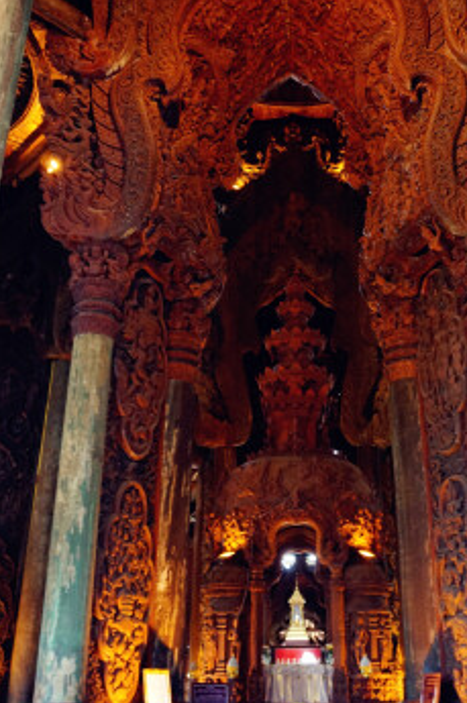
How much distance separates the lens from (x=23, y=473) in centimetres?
1148

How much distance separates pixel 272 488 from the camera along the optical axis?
49.9 feet

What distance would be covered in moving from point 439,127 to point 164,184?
9.57ft

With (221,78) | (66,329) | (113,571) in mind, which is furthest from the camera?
(66,329)

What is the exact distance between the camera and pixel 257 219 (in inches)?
614

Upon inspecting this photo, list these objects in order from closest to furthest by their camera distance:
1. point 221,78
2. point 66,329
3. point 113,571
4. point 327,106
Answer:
point 113,571
point 221,78
point 66,329
point 327,106

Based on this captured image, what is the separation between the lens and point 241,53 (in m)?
9.07

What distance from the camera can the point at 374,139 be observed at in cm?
882

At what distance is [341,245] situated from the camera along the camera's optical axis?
606 inches

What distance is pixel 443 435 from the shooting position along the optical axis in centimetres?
769

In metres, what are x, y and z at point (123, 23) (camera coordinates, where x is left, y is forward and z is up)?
(1.12, 7.51, 3.37)

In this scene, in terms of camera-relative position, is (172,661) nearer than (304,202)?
Yes

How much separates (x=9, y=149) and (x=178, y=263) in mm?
4103

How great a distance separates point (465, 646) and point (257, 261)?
10.2 metres

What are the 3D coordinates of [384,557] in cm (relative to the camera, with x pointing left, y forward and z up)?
(-322, 1577, -436)

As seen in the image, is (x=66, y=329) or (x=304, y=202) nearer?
(x=66, y=329)

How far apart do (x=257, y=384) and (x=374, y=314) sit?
7.45 metres

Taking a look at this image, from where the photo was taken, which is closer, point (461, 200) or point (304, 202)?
point (461, 200)

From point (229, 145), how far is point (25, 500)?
19.8 feet

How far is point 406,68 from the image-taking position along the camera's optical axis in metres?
7.64

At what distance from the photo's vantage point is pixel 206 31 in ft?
28.0

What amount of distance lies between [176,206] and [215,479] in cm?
1069

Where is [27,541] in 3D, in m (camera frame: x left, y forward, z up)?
(2.81, 10.57, -2.59)
